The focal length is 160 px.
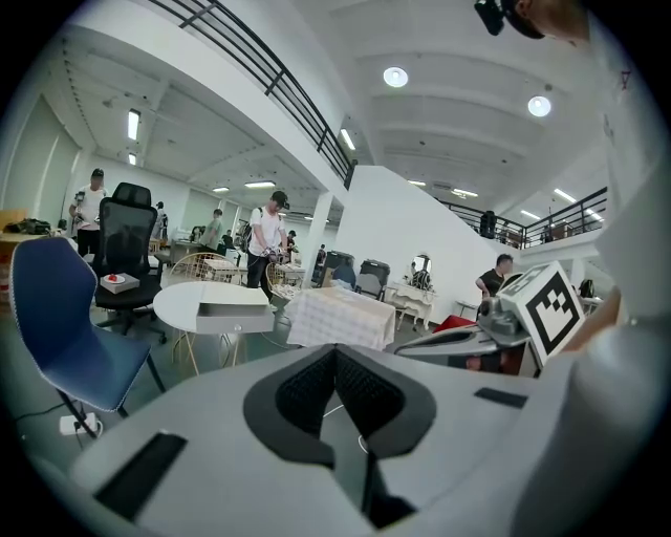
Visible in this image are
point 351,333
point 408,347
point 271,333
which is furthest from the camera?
point 271,333

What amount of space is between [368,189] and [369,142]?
2.462 meters

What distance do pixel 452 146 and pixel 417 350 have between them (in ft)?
22.967

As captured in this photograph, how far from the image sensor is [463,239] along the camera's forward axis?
3002 mm

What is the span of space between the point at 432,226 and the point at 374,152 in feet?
13.072

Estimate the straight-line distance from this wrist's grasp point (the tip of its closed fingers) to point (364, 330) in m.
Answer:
0.840

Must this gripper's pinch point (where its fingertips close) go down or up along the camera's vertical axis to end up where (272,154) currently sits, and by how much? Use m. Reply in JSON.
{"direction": "up", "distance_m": 2.139}

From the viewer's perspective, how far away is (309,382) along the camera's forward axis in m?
0.075

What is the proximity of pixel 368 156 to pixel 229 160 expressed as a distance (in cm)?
508.1

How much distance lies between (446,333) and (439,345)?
43mm

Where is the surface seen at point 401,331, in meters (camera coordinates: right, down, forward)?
(1.167, 1.106, 2.564)

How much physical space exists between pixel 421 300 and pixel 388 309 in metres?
2.194

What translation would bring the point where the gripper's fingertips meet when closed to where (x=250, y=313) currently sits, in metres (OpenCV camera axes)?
(-0.307, 0.102, 0.402)

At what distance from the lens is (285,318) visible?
79.91 inches

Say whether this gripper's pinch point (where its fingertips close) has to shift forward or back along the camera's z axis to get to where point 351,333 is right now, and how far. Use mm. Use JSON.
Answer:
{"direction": "forward", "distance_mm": 800}

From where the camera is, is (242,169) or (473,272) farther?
(242,169)

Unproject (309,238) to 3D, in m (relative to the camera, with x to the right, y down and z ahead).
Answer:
(-0.552, -0.681, 3.450)

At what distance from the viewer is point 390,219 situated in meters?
3.617

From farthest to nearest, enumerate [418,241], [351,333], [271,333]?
[418,241] > [271,333] > [351,333]

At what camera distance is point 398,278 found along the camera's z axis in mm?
3453

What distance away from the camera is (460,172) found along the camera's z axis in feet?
16.271

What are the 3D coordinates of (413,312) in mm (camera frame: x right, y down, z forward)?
(1705, 927, 3158)

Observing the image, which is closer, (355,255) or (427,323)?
(427,323)

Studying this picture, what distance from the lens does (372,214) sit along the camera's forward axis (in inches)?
148.77

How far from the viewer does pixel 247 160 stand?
2.671m

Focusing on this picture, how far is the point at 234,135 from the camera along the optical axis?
2004 millimetres

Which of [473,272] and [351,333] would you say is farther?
[473,272]
